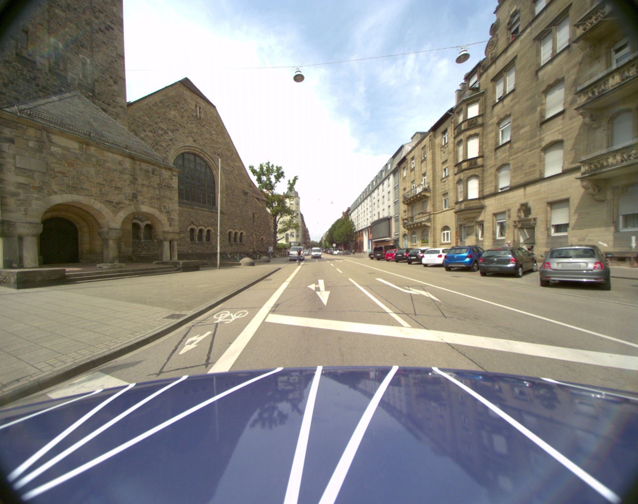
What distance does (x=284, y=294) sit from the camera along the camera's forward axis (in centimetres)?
829

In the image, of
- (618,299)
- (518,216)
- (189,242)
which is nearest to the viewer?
(618,299)

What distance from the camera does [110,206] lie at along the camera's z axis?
11594 mm

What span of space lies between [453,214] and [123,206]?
27503 mm

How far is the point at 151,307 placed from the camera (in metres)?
6.21

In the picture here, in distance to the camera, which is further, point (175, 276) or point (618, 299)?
point (175, 276)

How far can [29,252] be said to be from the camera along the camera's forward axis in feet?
30.2

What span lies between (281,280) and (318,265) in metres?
10.2

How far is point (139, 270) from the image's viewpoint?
1230cm

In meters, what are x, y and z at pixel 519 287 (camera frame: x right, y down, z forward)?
(8.32, 1.38, 9.36)

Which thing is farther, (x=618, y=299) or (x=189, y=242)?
(x=189, y=242)

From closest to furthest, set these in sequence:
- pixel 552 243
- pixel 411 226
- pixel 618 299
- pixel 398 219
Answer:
1. pixel 618 299
2. pixel 552 243
3. pixel 411 226
4. pixel 398 219

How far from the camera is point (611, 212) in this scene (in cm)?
1113

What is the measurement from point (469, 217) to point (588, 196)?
8.99m

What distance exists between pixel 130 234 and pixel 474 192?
93.9ft

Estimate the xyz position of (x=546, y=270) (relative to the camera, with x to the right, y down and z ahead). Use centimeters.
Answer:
(833, 58, 823)

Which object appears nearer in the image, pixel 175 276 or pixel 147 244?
pixel 175 276

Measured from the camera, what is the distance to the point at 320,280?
11.8m

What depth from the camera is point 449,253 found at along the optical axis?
14.6 metres

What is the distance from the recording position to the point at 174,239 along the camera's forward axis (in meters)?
14.7

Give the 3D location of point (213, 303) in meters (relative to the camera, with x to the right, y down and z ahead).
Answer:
(-3.27, 1.48, 6.83)

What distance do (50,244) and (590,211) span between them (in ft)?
103

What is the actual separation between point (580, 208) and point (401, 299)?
44.4 feet
